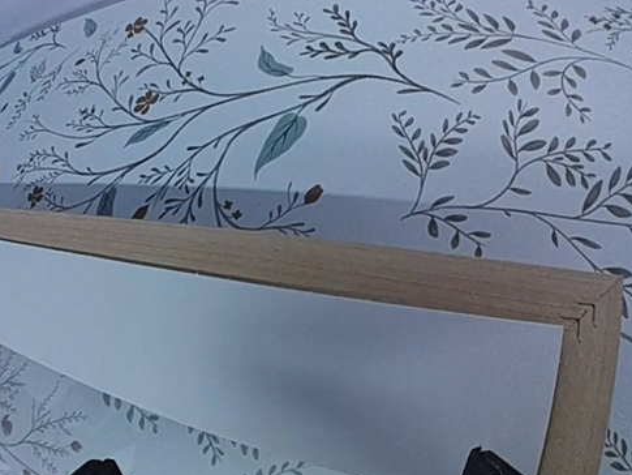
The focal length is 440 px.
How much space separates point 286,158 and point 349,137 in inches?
1.09

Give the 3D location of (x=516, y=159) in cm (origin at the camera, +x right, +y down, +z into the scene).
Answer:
(7.5, -2.9, 15.3)

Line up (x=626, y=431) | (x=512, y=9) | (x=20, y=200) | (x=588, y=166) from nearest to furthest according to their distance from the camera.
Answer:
(x=626, y=431)
(x=588, y=166)
(x=512, y=9)
(x=20, y=200)

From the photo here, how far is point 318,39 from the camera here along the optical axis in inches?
7.84

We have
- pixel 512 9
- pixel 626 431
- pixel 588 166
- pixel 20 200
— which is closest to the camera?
pixel 626 431

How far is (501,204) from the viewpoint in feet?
0.491

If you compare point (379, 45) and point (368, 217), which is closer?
point (368, 217)

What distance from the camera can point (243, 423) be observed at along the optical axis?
4.92 inches

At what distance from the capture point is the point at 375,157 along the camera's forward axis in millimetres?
170

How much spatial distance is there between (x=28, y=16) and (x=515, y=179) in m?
0.416

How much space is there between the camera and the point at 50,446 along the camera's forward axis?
0.170m

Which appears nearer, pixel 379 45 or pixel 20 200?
pixel 379 45

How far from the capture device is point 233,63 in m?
0.211

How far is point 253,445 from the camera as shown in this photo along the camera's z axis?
12.2 centimetres

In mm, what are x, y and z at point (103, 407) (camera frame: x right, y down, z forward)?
(-92, 74, 169)

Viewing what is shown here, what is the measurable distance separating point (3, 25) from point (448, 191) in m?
0.438

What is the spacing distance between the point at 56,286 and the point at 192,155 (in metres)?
0.085

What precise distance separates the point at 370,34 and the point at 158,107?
0.114 m

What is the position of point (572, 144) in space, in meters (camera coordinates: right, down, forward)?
(0.098, -0.036, 0.148)

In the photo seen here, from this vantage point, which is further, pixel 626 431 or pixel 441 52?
pixel 441 52

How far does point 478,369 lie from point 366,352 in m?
0.032

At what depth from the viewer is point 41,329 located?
6.32 inches

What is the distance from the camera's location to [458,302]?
0.393 ft
